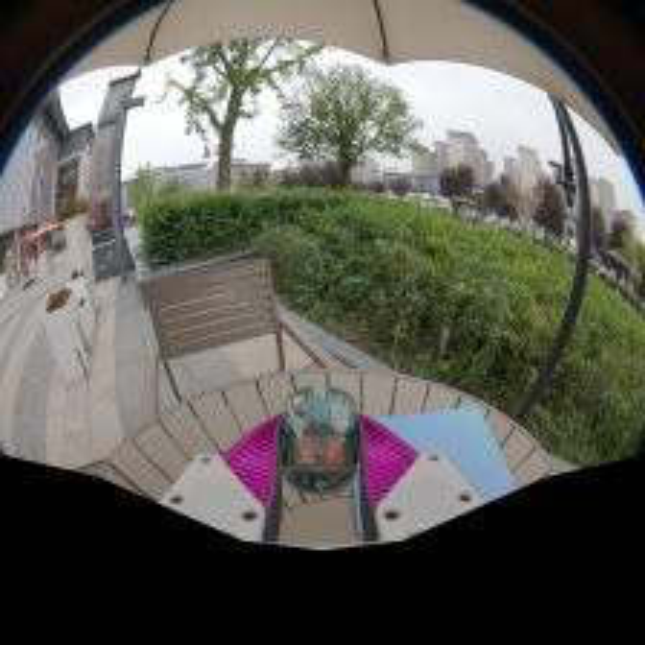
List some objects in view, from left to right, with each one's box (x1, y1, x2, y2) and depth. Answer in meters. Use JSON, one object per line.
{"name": "green tree", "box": [130, 161, 153, 213], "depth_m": 3.444}
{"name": "brown slatted chair", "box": [144, 256, 346, 418], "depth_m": 0.823}
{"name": "green tree", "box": [158, 179, 193, 196], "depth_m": 3.915}
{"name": "blue folder", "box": [354, 406, 515, 536], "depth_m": 0.350}
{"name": "green tree", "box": [389, 176, 412, 199], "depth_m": 5.520}
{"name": "green tree", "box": [438, 164, 475, 196], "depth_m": 4.432}
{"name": "green tree", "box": [481, 181, 518, 222], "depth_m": 3.868}

